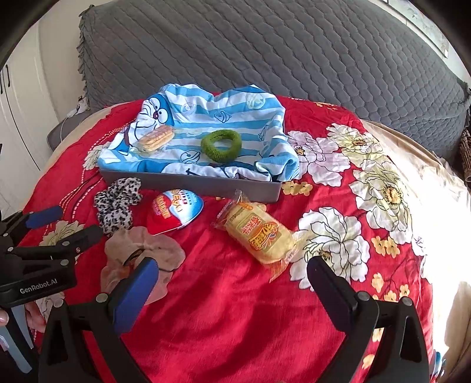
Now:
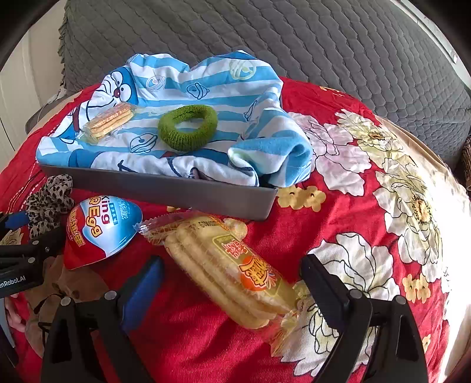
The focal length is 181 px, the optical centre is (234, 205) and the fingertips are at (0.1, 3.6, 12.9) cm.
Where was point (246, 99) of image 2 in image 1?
[259, 123]
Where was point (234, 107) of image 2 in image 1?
[251, 129]
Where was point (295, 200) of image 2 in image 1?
[293, 190]
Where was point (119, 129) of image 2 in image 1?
[165, 146]
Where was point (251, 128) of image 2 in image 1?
[265, 148]
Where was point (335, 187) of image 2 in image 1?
[319, 182]
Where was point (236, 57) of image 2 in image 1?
[250, 90]
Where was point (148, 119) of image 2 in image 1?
[188, 139]
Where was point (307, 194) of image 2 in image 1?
[301, 186]
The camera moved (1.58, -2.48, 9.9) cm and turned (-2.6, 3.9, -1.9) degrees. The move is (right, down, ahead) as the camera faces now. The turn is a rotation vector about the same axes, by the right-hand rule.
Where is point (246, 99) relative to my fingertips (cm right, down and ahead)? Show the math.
Same point in image 1: (259, 123)
Lens distortion: too large to triangulate
Depth by eye ≈ 22.9 cm
Right of the camera ≈ 1.7 cm
Down from the camera ≈ -15.4 cm
Offset = (right, down, depth) - fingertips = (1.7, -15.4, 22.9) - (0.1, 3.6, 12.9) = (1.6, -19.0, 10.0) cm
Would the fingertips close on that exact spot? no
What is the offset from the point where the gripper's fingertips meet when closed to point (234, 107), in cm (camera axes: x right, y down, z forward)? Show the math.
Same point in image 1: (251, 129)
Lens distortion: too large to triangulate
Depth by eye ≈ 23.0 cm
Right of the camera ≈ 0.0 cm
Down from the camera ≈ -14.0 cm
Offset = (right, down, depth) - fingertips = (0.0, -14.0, 23.0) - (0.1, 3.6, 12.9) = (-0.1, -17.6, 10.1) cm
Would the fingertips close on that exact spot? no
